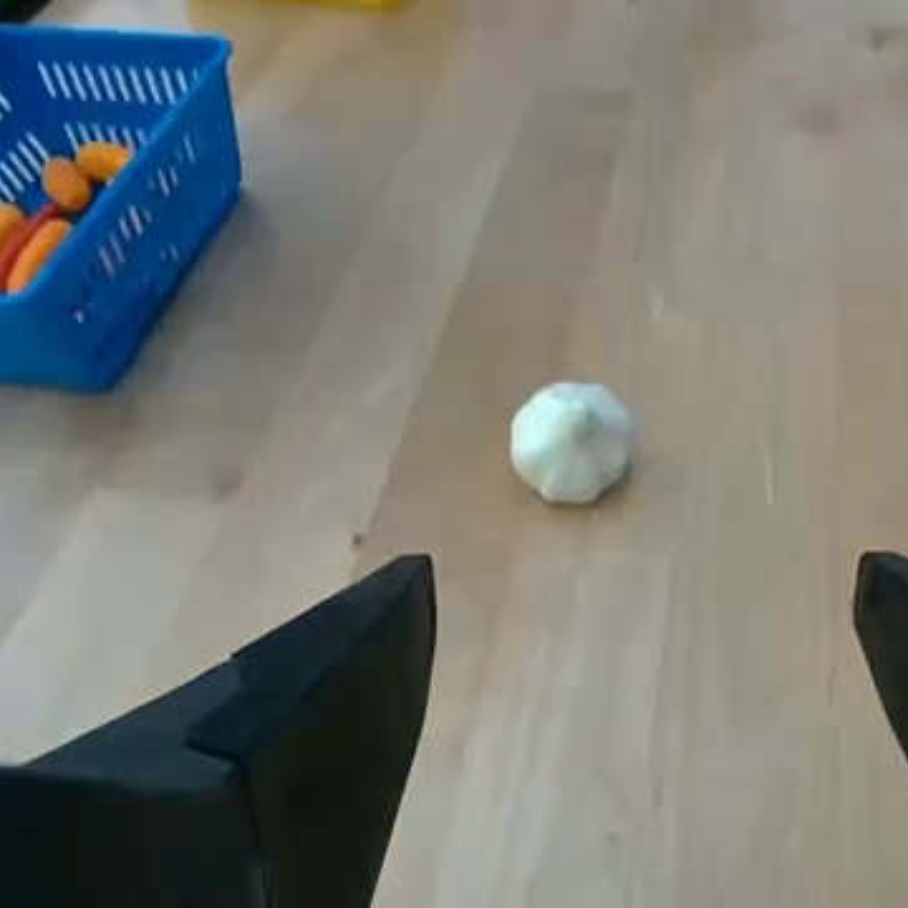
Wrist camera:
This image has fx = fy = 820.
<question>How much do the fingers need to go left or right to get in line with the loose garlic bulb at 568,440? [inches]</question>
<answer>left: 0.4 in</answer>
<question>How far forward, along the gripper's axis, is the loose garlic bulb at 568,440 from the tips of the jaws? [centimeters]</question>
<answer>13.2 cm</answer>
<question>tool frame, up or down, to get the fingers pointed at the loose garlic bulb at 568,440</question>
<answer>down</answer>
